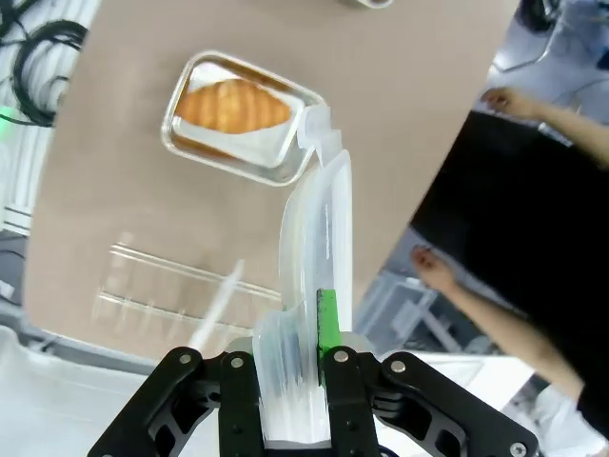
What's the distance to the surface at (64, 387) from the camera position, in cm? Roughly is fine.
122
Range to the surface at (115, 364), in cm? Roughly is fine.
152
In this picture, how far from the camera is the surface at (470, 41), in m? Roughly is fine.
0.49
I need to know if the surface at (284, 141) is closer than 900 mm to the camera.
yes
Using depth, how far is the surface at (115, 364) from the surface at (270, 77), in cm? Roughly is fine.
170
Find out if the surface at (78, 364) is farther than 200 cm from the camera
no
